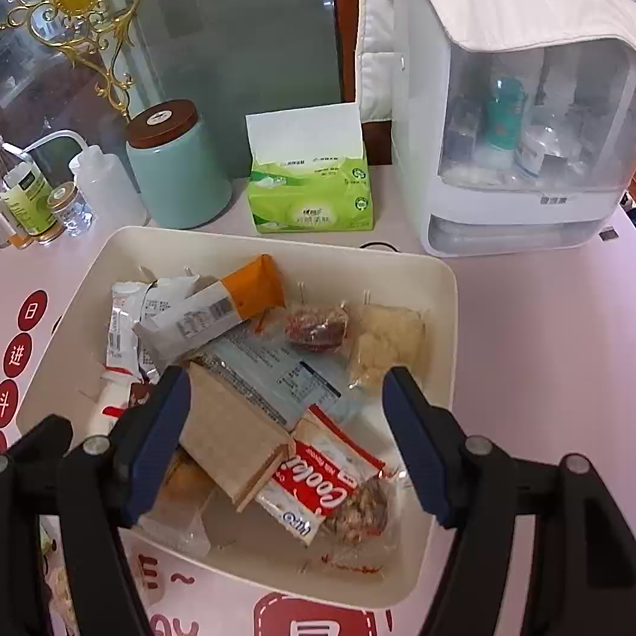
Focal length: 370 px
Which is it in the photo: is the green packet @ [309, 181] to the left or to the right of the teal jar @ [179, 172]? Right.
Would the green packet be too wide to fit between fingers spread 300 mm apart? (Y/N) N.
